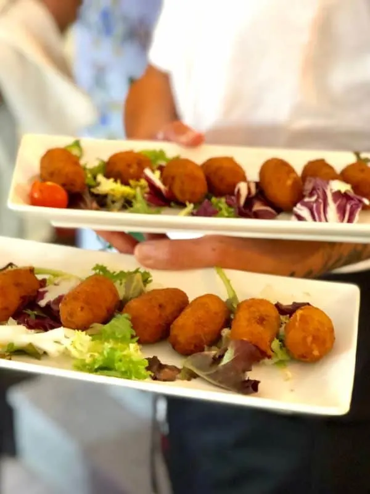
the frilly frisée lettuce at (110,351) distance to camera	74 cm
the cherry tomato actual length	3 cm
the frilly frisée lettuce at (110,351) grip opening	6 cm
